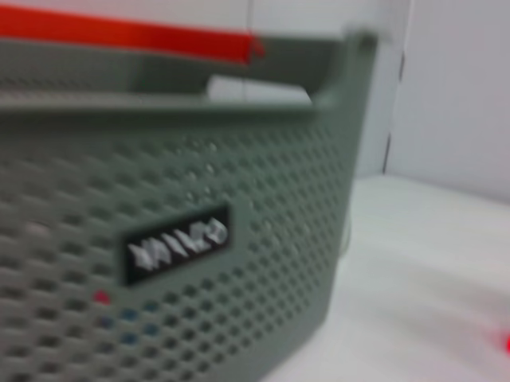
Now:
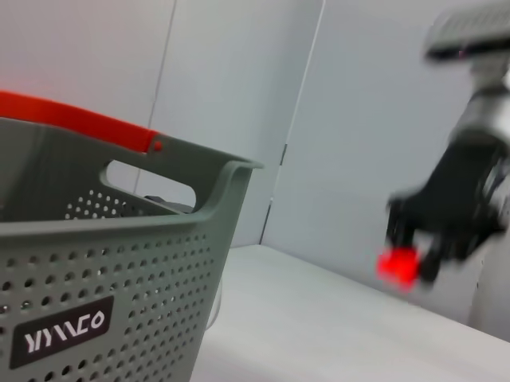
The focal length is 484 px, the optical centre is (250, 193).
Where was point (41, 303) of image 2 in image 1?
[143, 207]
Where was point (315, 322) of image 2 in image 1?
[463, 246]
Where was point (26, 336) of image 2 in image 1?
[132, 248]
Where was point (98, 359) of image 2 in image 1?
[222, 279]
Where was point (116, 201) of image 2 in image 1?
hidden
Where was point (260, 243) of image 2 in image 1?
[383, 172]
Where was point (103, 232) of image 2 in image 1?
[206, 117]
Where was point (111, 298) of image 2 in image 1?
[227, 205]
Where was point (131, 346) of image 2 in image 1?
[258, 265]
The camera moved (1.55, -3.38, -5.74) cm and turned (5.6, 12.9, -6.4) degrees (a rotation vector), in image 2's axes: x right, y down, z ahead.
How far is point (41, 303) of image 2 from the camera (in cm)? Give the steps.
Same point in image 1: (143, 207)
Lens distortion: small
With the camera's turn undone = (143, 207) rotated by (-5.6, -12.9, 6.4) degrees = (16, 238)
Disparity in y = 238 - 303 = -65 px
Pixels from centre = 238 - 193 = 45 px
Depth = (focal length * move down - pixels from centre * move ahead) / disparity = (484 * (-3.38) - 45 * (-5.74)) / (-65) = (-1635.92 - (-258.3)) / (-65) = -1377.62 / (-65) = 21.2 cm
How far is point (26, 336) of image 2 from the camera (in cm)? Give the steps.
Same point in image 1: (132, 248)
Lens distortion: small
With the camera's turn undone = (132, 248) rotated by (-5.6, -12.9, 6.4) degrees = (-4, 282)
Disparity in y = 282 - 336 = -54 px
Pixels from centre = 282 - 193 = 89 px
Depth = (focal length * move down - pixels from centre * move ahead) / disparity = (484 * (-3.38) - 89 * (-5.74)) / (-54) = (-1635.92 - (-510.86)) / (-54) = -1125.06 / (-54) = 20.8 cm
